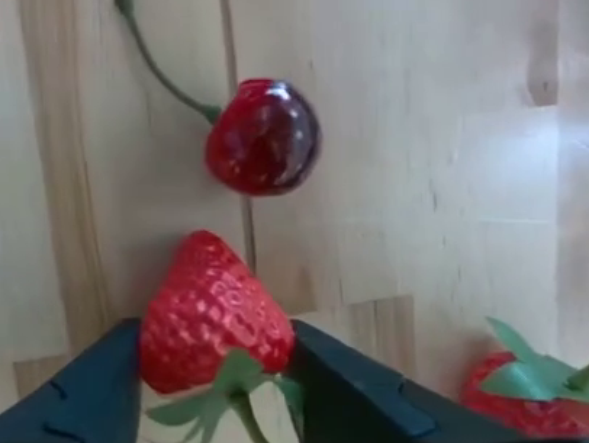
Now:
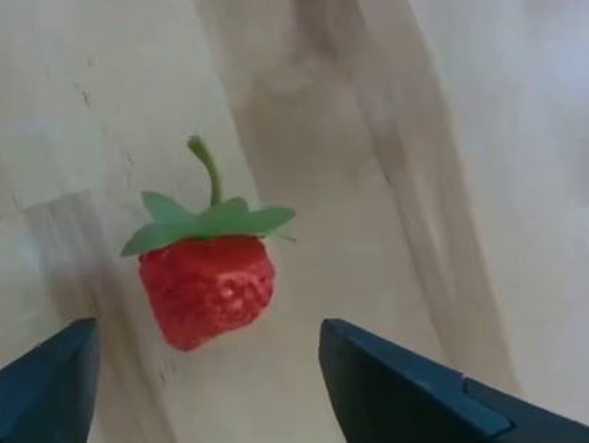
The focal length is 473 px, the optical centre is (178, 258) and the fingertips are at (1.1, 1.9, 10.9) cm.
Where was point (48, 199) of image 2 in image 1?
[373, 298]
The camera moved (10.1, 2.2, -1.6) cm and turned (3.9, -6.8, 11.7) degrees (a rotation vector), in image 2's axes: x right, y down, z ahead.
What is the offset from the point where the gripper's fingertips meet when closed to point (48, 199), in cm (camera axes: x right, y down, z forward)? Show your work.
Match in image 1: (373, 298)
Lens distortion: small
With the camera's turn undone = (373, 298) rotated by (-3.9, 6.8, -11.7) degrees = (451, 285)
Disparity in x = 451 − 48 = 403 px
Pixels from centre = 451 − 178 = 273 px
Depth = (focal length × move right − pixels from centre × move ahead) / disparity = (473 × 10.1 − 273 × (-1.6)) / 403 = (4777.3 − (-436.8)) / 403 = 5214.1 / 403 = 12.9 cm
Right of the camera = (x − centre x) × depth / focal length = (48 − 178) × 12.9 / 473 = -3.5 cm
Down from the camera = (y − centre y) × depth / focal length = (199 − 258) × 12.9 / 473 = -1.6 cm
From the fingertips = (right, down, depth) − fingertips = (-3.5, -1.6, 12.9) − (1.1, 1.9, 10.9) = (-4.6, -3.5, 2.0) cm
Between the fingers? no
